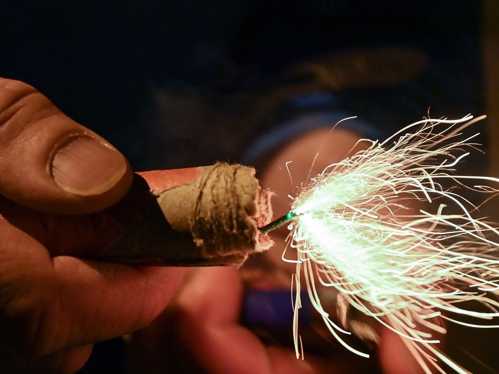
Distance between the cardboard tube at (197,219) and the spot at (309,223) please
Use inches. 2
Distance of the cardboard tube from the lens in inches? 4
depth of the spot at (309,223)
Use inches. 6
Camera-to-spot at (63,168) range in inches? 4
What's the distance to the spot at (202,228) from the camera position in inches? 4
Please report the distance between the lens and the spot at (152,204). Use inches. 4
